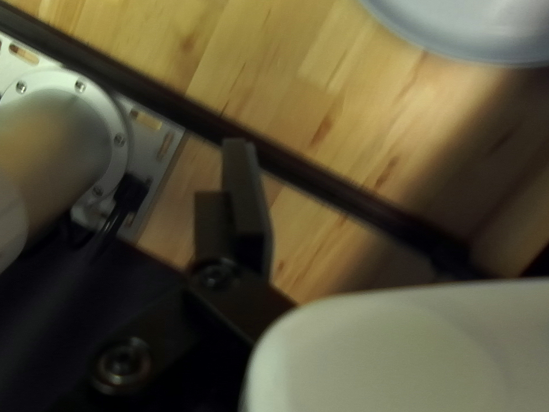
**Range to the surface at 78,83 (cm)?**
45.5cm

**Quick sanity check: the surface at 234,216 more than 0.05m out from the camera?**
Yes

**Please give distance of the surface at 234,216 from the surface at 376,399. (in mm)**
53mm

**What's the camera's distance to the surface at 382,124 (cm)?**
45.6cm

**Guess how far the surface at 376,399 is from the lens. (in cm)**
7.0cm

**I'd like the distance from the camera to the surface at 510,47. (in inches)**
16.2in

